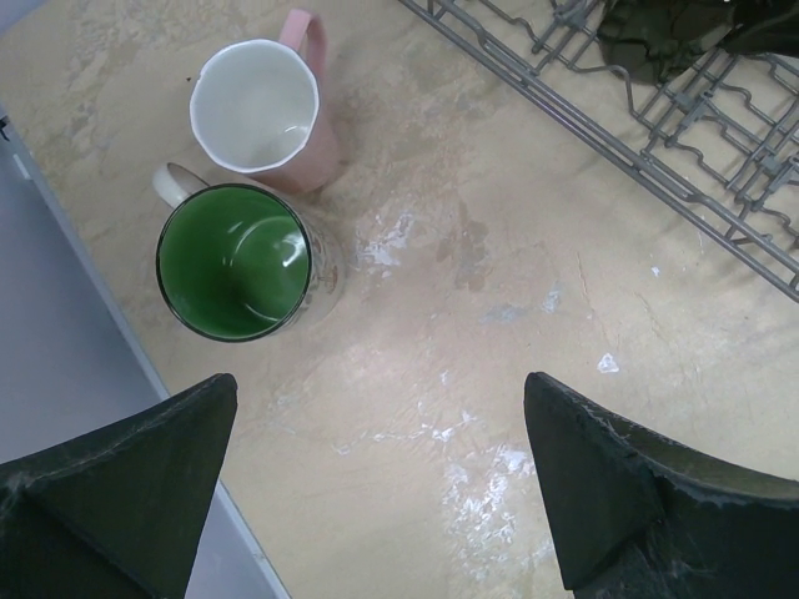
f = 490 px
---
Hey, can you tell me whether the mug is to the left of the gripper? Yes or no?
Yes

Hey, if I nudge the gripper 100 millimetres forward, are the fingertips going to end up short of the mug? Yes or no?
Yes

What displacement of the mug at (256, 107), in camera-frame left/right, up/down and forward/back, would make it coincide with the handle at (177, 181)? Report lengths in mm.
45 millimetres left / 62 millimetres down / 29 millimetres back

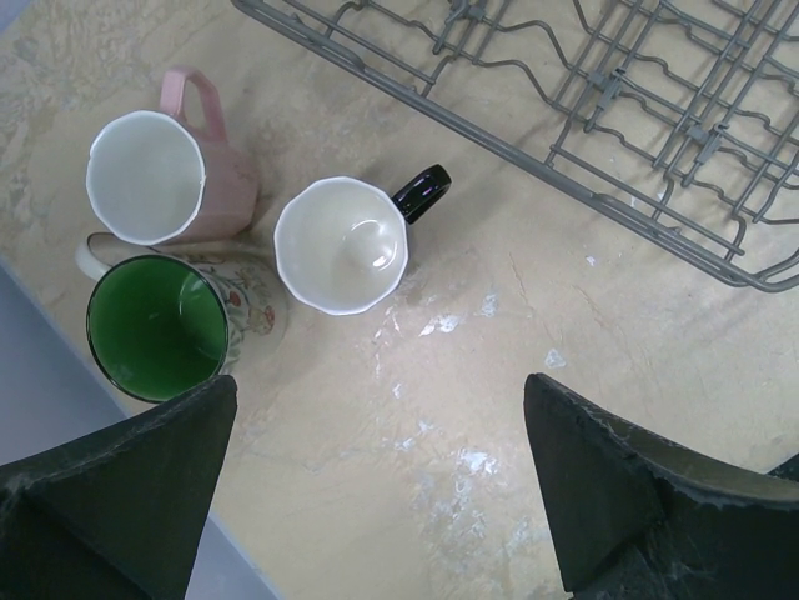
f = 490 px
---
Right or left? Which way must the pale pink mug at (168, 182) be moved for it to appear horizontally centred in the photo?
Right

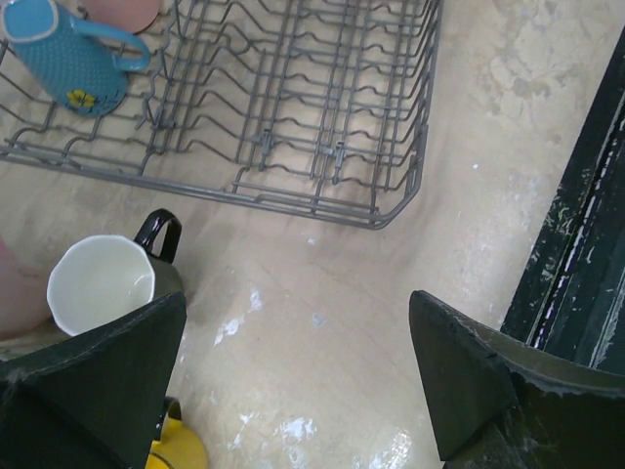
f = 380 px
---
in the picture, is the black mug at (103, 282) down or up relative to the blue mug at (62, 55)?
Down

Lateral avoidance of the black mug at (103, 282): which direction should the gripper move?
Right

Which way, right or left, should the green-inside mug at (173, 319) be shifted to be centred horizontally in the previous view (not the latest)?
Right

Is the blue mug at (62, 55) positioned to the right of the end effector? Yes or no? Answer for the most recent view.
No

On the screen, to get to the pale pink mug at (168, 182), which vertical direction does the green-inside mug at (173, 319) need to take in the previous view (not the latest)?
Up

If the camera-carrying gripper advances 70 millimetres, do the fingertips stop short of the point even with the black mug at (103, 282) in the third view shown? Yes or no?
Yes

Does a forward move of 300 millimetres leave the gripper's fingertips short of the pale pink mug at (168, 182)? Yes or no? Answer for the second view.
No

